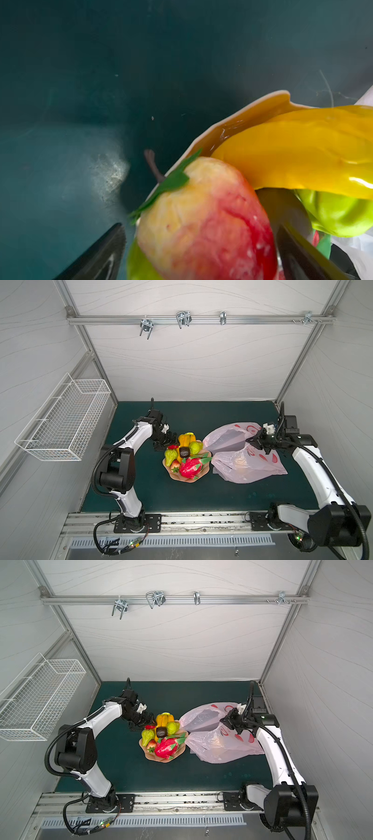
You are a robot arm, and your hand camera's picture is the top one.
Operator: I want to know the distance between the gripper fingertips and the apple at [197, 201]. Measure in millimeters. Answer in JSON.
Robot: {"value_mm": 37}
